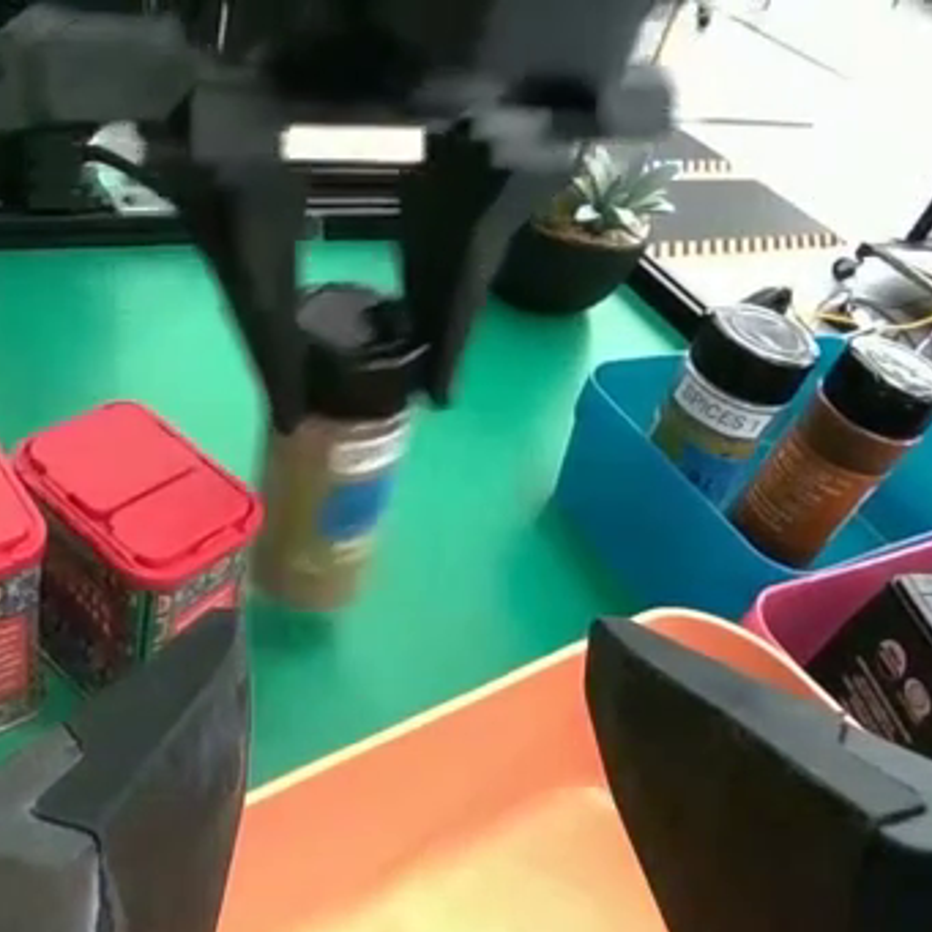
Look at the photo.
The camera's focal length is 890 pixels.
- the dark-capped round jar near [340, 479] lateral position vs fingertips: 1.1 cm left
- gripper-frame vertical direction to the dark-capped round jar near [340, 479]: down
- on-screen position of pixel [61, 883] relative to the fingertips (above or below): below
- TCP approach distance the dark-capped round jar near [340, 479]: 15.9 cm
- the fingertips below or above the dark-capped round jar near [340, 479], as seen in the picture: below
